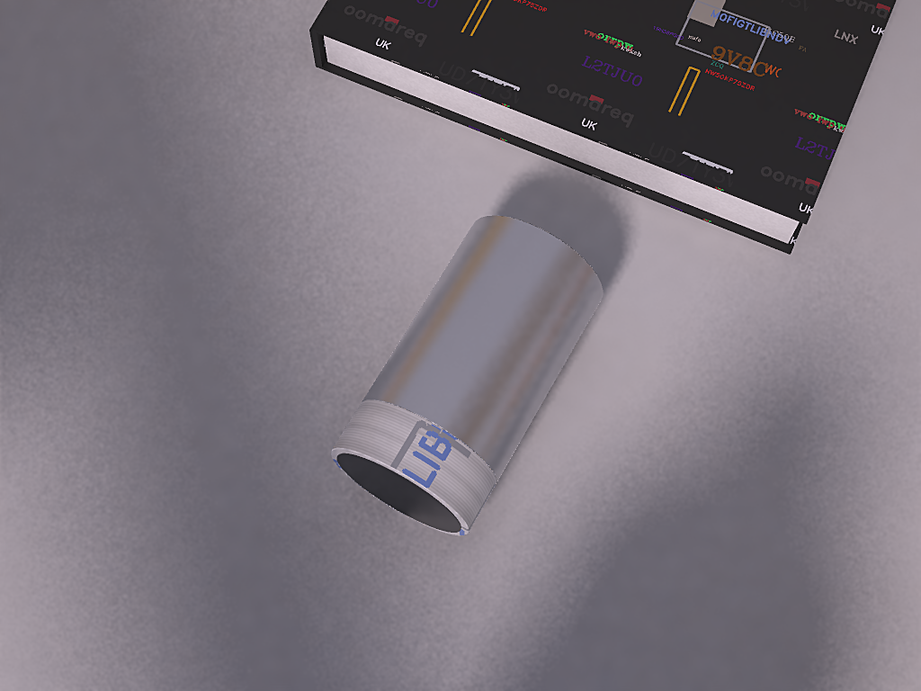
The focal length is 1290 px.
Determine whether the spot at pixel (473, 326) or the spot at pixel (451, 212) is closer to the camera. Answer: spot at pixel (473, 326)
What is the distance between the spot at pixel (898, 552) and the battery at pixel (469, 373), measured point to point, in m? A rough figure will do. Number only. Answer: 0.10
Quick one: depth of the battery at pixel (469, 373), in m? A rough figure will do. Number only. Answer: 0.26
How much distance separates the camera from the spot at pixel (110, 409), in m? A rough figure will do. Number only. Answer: 0.29
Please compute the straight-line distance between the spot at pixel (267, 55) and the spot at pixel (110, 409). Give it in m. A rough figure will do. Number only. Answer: 0.10
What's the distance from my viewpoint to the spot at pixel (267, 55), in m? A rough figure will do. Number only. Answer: 0.33
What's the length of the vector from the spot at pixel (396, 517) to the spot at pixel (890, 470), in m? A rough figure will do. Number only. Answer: 0.11
